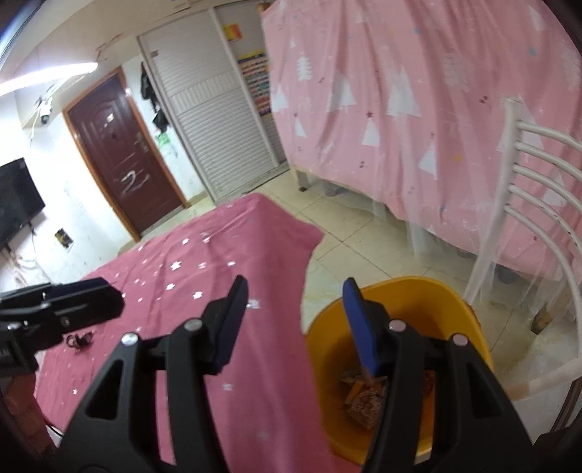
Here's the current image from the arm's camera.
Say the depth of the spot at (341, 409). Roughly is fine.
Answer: 12 in
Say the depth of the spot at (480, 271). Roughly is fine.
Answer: 13 in
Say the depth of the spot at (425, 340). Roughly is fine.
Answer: 3 in
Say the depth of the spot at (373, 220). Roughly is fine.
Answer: 53 in
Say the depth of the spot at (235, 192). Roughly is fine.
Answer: 87 in
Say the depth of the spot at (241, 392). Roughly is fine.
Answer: 5 in
